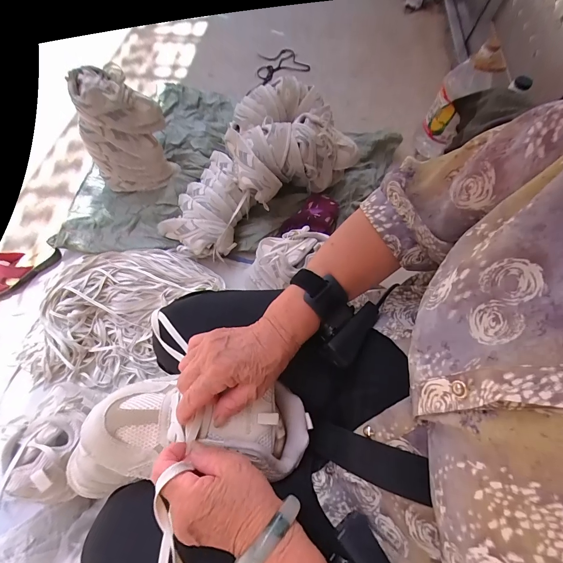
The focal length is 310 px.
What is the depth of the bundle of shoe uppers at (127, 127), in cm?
90.9
